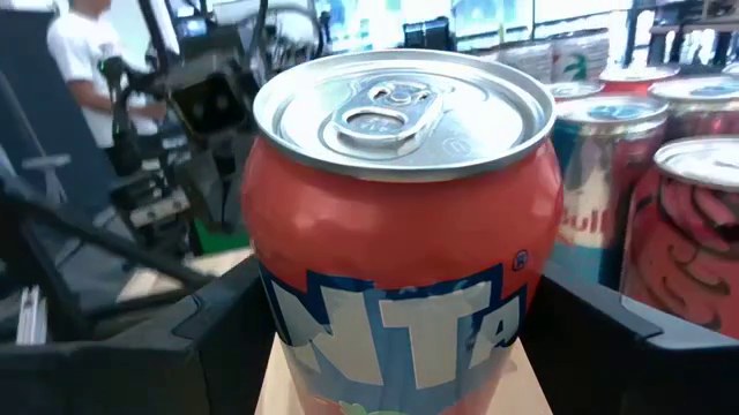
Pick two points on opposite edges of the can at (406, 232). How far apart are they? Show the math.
Real size ~ 5.8 cm
Endpoints: (249, 232), (555, 232)
Size in the image = 555 - 249 = 306 px
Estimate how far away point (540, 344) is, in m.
0.09
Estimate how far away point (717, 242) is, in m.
0.13
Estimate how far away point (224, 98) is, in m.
0.27
